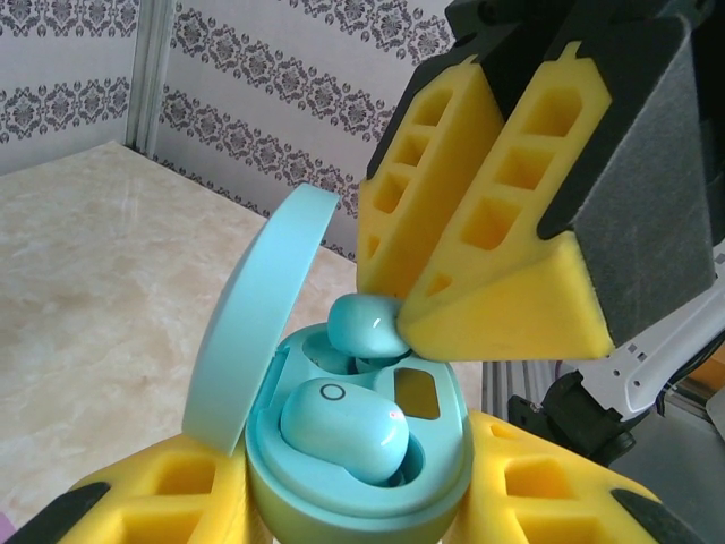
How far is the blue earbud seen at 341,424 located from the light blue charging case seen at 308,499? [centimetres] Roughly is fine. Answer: Around 1cm, point to point.
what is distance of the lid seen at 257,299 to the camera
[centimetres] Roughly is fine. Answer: I'd estimate 6cm.
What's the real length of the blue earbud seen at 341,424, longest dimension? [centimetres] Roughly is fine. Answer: I'd guess 2cm.
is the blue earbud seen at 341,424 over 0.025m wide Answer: No
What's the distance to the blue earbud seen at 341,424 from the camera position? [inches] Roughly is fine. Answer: The depth is 3in.
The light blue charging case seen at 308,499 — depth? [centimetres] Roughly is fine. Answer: The depth is 6cm.
